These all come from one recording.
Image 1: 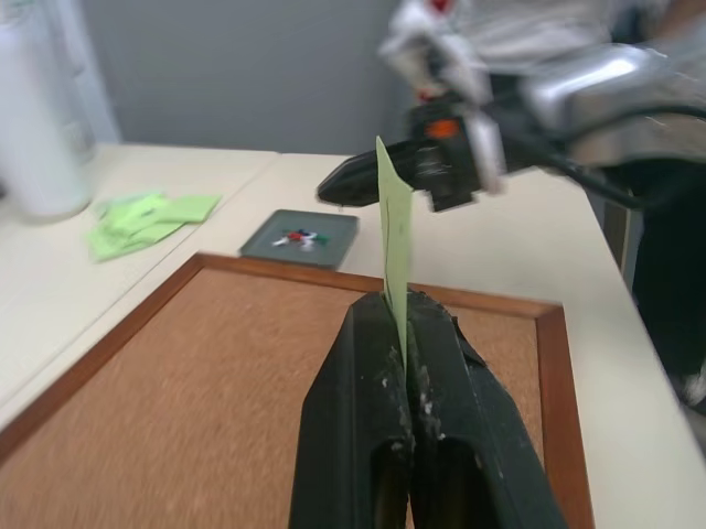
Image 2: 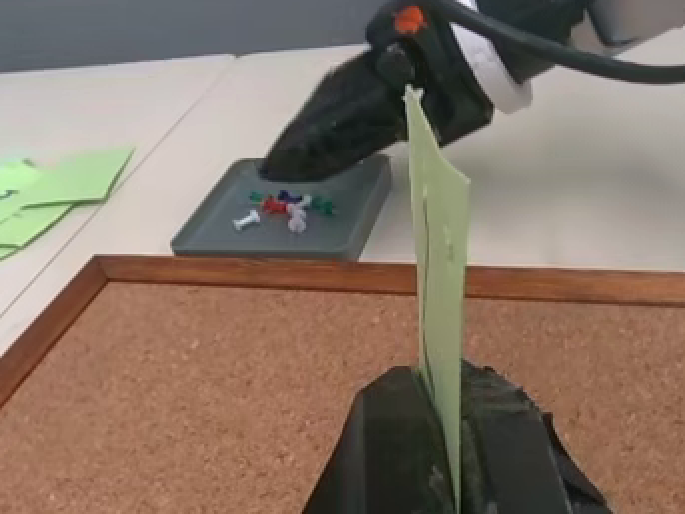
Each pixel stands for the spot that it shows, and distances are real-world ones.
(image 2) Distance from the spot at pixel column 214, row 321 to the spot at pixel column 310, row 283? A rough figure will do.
I get 42 millimetres.
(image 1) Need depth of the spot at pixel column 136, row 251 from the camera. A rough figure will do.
That's 427 millimetres.
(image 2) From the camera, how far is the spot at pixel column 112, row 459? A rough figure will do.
Looks like 261 millimetres.
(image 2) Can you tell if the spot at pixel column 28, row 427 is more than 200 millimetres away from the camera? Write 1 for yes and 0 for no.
1
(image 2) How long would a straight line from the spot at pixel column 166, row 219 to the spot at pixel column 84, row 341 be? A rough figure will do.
About 120 millimetres apart.
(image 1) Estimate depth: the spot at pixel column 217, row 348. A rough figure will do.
Somewhere near 283 millimetres.
